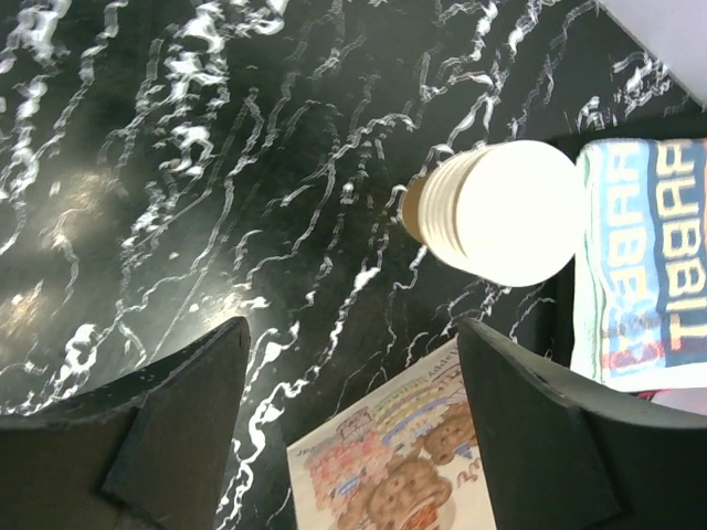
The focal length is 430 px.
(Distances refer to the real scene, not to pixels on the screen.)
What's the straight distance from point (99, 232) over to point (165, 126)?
Around 0.102 m
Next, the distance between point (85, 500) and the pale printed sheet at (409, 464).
Around 0.282 m
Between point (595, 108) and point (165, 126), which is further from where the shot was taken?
Point (595, 108)
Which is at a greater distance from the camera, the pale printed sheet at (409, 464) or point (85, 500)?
The pale printed sheet at (409, 464)
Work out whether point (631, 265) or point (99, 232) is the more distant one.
Point (631, 265)
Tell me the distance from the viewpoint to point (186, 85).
Around 0.350 m
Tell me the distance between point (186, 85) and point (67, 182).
Around 0.123 m
